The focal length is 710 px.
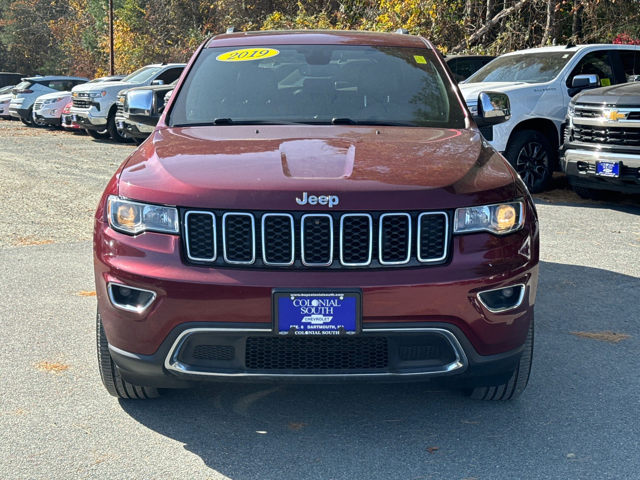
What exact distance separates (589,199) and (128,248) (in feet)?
25.8

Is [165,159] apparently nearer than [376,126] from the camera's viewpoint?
Yes

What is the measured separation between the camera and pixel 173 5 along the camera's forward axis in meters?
37.2

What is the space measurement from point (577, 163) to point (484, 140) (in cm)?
524

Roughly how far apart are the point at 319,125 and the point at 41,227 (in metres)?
4.70

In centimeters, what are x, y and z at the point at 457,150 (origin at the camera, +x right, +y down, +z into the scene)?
(63, -42, 330)

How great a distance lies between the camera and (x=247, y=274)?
2.72 metres

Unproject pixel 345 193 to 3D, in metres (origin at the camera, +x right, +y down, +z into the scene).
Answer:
(0.10, -0.18, 2.75)

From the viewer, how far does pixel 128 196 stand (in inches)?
114

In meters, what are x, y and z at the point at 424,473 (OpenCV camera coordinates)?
(0.40, 0.90, 2.75)

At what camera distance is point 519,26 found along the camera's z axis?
17.6 metres

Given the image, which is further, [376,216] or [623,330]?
[623,330]

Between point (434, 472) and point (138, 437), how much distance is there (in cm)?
124

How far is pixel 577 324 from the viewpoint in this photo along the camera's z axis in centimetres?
454

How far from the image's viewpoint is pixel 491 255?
9.27 ft

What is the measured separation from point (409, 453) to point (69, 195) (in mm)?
7698

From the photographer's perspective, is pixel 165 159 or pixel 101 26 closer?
pixel 165 159

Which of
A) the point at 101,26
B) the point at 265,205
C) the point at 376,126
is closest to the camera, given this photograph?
the point at 265,205

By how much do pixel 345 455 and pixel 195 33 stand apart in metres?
34.6

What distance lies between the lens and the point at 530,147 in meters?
9.30

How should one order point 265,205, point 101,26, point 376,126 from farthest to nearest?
point 101,26, point 376,126, point 265,205

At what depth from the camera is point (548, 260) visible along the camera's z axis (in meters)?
6.11

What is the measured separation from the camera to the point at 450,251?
2.80m
